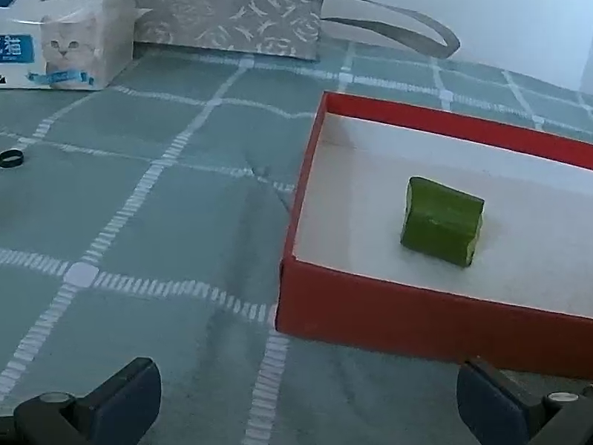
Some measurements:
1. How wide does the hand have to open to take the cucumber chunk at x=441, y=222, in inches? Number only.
1.4
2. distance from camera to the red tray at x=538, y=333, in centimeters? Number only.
19.5
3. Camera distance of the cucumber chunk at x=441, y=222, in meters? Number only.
0.245
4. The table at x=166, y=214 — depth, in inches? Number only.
10.6
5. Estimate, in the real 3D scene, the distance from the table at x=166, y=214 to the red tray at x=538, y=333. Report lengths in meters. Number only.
0.179
